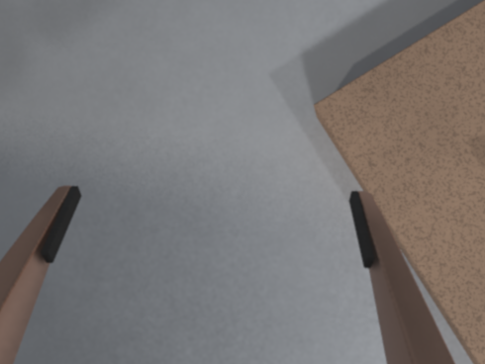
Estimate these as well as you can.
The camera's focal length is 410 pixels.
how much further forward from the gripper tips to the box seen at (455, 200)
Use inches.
3 in
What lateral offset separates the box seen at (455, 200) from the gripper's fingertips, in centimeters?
right: 13 cm
